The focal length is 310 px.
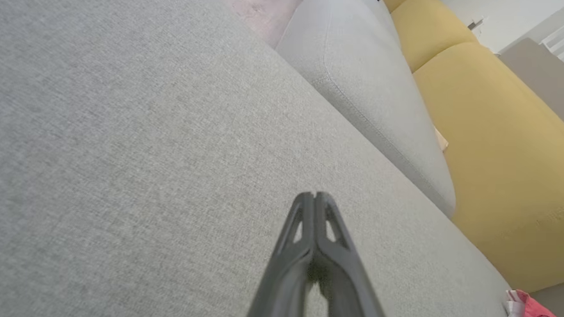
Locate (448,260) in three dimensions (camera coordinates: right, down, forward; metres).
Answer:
(0.214, 0.131, 0.376)

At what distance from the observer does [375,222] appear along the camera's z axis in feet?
0.98

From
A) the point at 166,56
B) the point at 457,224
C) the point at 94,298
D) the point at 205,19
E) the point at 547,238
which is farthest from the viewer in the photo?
the point at 457,224

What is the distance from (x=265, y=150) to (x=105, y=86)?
110 mm

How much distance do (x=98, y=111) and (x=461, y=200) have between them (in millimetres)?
916

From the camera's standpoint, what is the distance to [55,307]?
118mm

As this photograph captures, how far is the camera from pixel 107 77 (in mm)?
188

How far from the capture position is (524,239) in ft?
2.26

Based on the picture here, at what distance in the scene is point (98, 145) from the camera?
161 millimetres

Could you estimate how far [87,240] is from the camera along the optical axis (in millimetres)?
136

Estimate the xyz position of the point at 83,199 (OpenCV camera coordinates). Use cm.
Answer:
(-8.7, 1.8, 14.4)

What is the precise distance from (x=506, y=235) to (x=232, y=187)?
2.604 ft

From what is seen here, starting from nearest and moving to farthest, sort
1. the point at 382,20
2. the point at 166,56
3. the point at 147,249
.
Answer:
the point at 147,249 → the point at 166,56 → the point at 382,20

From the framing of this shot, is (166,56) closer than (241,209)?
No

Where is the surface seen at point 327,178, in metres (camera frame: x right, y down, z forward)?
(0.042, 0.019, 0.283)

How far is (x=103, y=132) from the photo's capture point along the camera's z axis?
0.17 meters

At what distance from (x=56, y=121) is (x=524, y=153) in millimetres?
994

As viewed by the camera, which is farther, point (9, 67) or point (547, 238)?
point (547, 238)

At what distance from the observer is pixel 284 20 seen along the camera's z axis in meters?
1.63

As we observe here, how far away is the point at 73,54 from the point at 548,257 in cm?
98.0

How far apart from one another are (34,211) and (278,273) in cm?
11.4

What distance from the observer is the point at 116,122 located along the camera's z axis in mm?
174

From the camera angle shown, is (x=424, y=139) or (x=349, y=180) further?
(x=424, y=139)
